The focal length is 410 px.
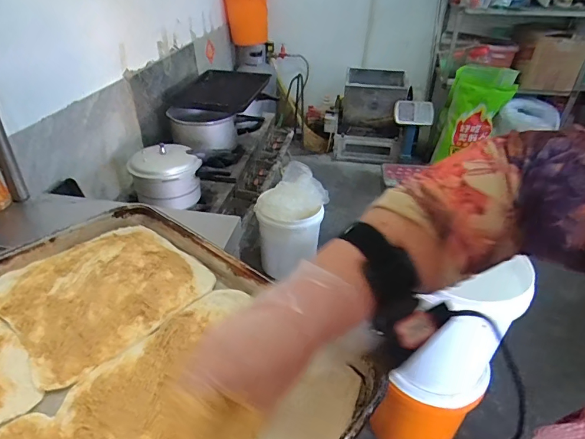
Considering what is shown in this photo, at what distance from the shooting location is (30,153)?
4.324 ft

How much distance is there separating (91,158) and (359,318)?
5.234 feet

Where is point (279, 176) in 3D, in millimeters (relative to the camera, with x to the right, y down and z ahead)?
(-73, -238, 2228)

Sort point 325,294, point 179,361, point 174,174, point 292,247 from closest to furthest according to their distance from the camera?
point 325,294
point 179,361
point 174,174
point 292,247

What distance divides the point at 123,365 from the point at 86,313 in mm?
83

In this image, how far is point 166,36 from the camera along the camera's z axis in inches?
82.13

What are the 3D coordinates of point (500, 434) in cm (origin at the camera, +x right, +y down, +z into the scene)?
(68.2, 70.6, 133.2)

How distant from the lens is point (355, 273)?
281 millimetres

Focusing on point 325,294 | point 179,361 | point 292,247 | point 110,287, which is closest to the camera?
point 325,294

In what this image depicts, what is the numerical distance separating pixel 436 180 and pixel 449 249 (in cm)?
5.4

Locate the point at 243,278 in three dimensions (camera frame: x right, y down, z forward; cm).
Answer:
(-5.3, 6.3, 43.9)

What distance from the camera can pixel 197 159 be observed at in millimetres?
1676

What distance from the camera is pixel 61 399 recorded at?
333 millimetres

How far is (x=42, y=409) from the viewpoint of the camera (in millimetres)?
323

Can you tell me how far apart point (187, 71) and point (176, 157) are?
3.153 feet

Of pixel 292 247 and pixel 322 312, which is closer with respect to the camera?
pixel 322 312

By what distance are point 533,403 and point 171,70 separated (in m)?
2.250

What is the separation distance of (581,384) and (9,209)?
1958mm

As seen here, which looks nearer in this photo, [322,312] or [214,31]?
[322,312]

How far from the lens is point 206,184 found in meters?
1.845

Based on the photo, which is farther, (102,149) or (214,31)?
(214,31)

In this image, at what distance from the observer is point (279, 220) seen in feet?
5.700

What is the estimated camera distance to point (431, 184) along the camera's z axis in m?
0.299
